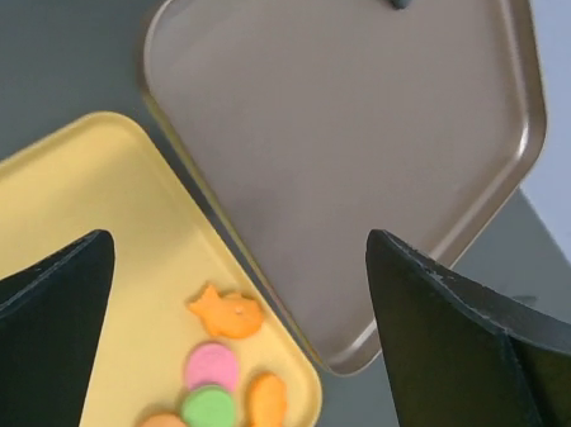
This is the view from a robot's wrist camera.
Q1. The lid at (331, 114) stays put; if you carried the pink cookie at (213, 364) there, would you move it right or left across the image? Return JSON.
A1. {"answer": "right"}

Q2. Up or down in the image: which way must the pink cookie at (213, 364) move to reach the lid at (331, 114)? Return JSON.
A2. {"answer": "up"}

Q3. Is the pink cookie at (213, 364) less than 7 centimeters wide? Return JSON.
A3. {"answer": true}

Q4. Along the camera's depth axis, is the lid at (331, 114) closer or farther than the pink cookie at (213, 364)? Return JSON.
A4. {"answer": "closer"}

